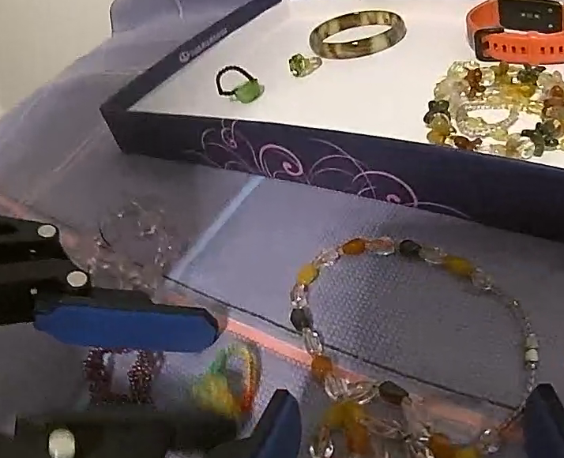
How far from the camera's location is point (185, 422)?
122mm

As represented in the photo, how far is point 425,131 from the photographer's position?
206 mm

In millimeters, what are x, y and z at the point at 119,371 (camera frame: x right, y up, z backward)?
(-62, -49, -166)

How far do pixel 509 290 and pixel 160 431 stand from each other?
11.0 centimetres

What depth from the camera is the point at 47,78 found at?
38.37 inches

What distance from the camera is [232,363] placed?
0.501 feet

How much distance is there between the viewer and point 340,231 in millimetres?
180

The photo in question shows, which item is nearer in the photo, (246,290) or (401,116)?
(246,290)

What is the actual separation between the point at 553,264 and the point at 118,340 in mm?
143

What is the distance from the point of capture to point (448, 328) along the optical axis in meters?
0.14

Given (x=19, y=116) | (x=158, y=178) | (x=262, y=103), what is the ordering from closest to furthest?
(x=158, y=178) → (x=262, y=103) → (x=19, y=116)

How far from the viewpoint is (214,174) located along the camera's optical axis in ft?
0.78

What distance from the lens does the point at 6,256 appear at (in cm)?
14.7

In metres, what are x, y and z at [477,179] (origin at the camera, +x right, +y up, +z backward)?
(0.062, 0.017, -0.146)

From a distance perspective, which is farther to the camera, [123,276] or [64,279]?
[123,276]

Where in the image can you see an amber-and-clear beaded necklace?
[406,384]

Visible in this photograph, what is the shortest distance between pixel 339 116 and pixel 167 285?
11.6cm

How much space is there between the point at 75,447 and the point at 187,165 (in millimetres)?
172
